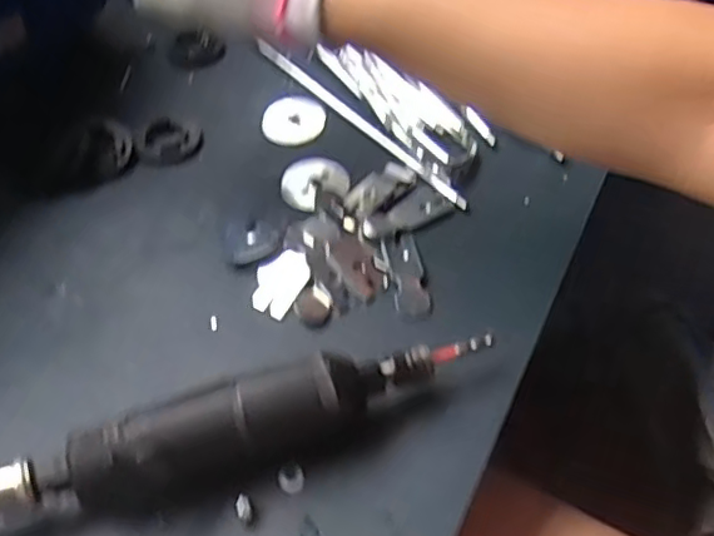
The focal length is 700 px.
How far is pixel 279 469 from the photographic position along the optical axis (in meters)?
0.35

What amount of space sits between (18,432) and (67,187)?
18.7cm

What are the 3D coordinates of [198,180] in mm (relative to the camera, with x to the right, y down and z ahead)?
(-110, -61, 491)

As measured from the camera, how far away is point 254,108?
52.8cm

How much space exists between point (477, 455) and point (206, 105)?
0.33 metres

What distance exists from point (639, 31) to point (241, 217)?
257 mm

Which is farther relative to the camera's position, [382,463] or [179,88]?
[179,88]

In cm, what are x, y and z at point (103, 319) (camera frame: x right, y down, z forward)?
(-14.7, 3.0, 40.9)

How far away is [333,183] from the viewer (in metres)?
0.48

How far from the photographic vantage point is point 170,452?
31.8 centimetres

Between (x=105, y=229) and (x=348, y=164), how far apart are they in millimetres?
168

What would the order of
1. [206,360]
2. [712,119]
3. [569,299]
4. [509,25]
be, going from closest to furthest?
[712,119] < [509,25] < [206,360] < [569,299]

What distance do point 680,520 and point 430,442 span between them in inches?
18.04

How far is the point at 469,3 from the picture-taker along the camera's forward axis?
35.6cm

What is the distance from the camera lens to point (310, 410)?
0.34 m

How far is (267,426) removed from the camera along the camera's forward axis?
1.090 feet

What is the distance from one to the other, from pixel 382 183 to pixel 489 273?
0.347ft

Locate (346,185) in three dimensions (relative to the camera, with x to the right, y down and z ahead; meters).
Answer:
(-0.007, -0.056, 0.481)

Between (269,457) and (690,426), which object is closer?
(269,457)

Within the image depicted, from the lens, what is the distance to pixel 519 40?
0.35 m

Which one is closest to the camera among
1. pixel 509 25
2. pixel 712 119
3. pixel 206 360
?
pixel 712 119

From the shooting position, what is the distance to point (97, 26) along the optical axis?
0.55m

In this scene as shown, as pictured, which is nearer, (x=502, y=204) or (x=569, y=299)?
(x=502, y=204)
